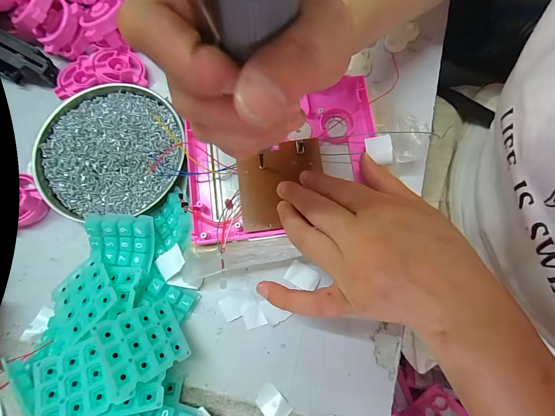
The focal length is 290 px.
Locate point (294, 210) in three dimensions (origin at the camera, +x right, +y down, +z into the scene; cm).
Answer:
(1.2, 0.2, 21.7)

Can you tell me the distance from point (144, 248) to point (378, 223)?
19.0 centimetres

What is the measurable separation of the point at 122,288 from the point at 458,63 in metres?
1.019

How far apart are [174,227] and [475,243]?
0.296 metres

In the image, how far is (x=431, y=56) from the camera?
12.71 inches

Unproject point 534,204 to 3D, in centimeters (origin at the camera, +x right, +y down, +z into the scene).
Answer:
(17.1, -0.3, 19.6)

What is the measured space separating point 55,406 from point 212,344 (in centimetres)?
11.0

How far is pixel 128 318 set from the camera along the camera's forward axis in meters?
0.221

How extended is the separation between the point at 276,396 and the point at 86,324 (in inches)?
6.30

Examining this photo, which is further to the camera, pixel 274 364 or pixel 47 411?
pixel 274 364

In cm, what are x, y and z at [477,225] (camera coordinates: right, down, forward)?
(20.3, 1.7, 29.8)

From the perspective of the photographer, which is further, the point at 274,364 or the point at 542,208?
the point at 274,364

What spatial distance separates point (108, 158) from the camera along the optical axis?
287 millimetres

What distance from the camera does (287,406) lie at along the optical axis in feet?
0.802

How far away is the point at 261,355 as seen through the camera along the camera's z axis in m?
0.254

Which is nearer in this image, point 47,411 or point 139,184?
point 47,411

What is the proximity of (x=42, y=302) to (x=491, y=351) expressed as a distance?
0.347m

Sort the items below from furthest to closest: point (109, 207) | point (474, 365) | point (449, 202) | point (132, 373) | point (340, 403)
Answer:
1. point (449, 202)
2. point (109, 207)
3. point (340, 403)
4. point (132, 373)
5. point (474, 365)

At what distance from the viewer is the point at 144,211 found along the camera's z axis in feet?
0.844

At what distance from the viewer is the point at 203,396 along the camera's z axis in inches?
9.76

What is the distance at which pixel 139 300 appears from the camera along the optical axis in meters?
0.246

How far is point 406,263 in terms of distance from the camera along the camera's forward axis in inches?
6.89

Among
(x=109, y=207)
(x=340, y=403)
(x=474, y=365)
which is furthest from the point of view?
(x=109, y=207)
